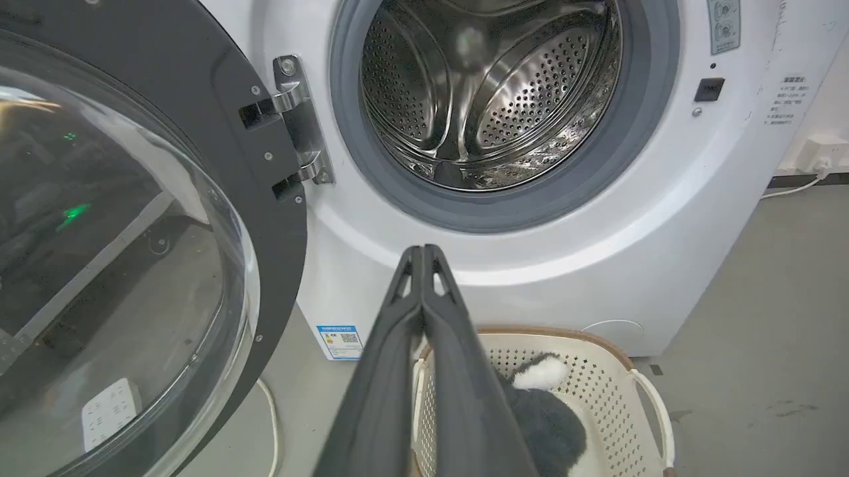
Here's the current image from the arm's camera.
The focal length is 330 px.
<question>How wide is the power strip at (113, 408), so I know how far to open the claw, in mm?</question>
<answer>Approximately 38 millimetres.</answer>
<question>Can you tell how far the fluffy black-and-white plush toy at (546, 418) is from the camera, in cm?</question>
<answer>Roughly 43.2 centimetres.</answer>
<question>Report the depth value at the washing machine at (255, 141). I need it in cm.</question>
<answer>The depth is 30.2 centimetres.</answer>
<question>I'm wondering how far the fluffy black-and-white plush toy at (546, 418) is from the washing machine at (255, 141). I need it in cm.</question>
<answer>Around 47.6 centimetres.</answer>
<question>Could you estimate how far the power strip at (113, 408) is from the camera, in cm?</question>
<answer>I'd say 28.8 centimetres.</answer>
